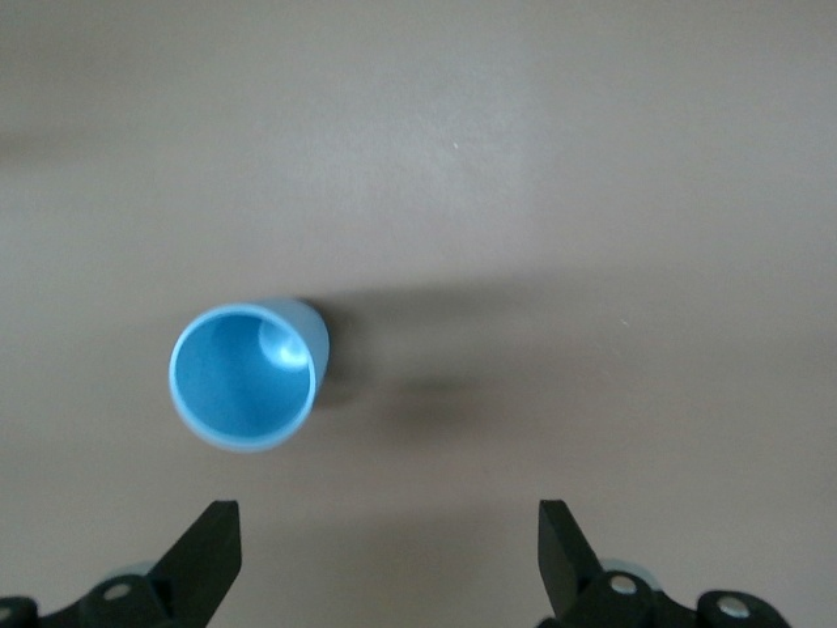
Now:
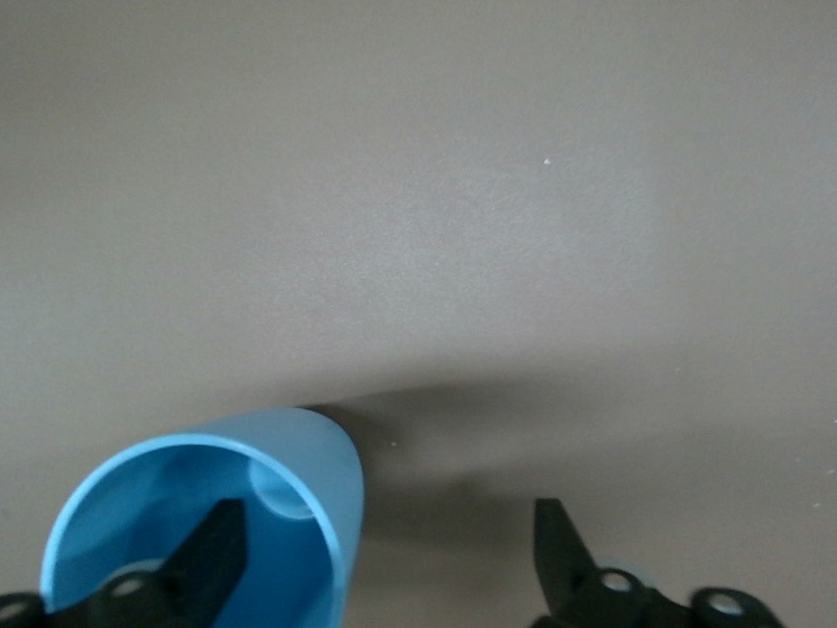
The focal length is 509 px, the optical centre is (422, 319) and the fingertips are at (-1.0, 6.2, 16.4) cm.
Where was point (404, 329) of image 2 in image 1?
[359, 252]
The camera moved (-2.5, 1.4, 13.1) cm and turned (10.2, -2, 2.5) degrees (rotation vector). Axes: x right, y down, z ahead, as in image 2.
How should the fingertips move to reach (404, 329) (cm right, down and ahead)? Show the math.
Same point in image 1: (359, 252)
Lens distortion: small, but the point shifts too little to triangulate reliably
Depth ≈ 23.2 cm
Right of the camera = (x − centre x) × depth ÷ focal length = (404 − 422) × 23.2 ÷ 509 = -0.8 cm
Down from the camera = (y − centre y) × depth ÷ focal length = (329 − 319) × 23.2 ÷ 509 = 0.5 cm
Offset = (right, down, depth) − fingertips = (-0.8, 0.5, 23.2) − (-1.0, 6.2, 16.4) = (0.2, -5.7, 6.8) cm
Between the fingers? no
